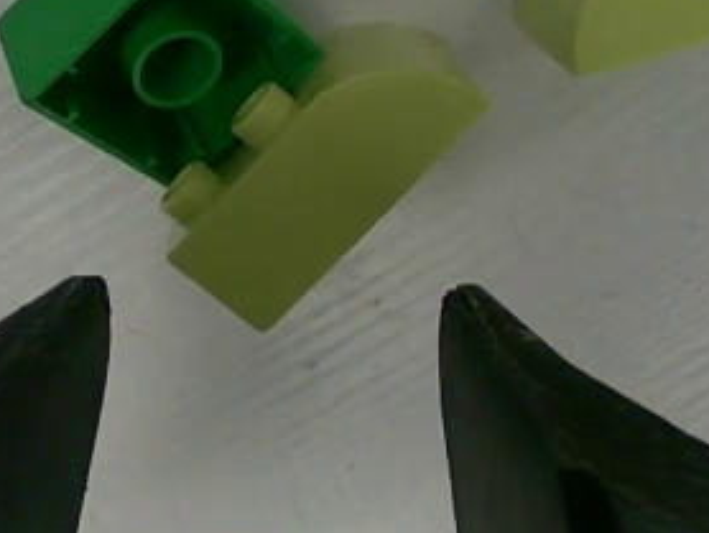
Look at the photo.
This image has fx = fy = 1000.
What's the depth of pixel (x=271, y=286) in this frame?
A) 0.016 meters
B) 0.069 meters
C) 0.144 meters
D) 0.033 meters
C) 0.144 meters

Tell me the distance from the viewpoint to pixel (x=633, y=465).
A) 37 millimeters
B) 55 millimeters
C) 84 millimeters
C) 84 millimeters

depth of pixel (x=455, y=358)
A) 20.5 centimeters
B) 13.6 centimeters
B) 13.6 centimeters

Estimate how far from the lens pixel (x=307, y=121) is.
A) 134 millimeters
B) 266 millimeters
A) 134 millimeters

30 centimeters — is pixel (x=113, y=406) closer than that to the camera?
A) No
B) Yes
B) Yes

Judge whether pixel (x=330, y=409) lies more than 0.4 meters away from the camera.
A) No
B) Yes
A) No

